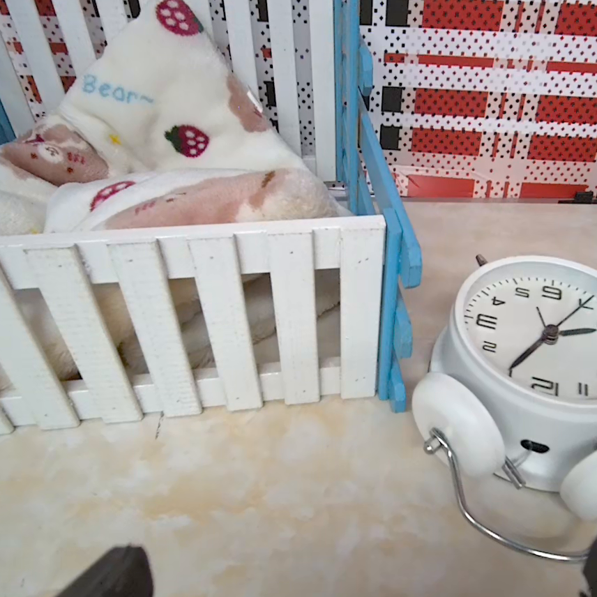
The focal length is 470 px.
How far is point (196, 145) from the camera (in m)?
0.377
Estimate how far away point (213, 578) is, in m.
0.194
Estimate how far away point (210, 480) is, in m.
0.227
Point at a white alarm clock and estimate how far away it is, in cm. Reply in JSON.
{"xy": [535, 393], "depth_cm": 20.3}
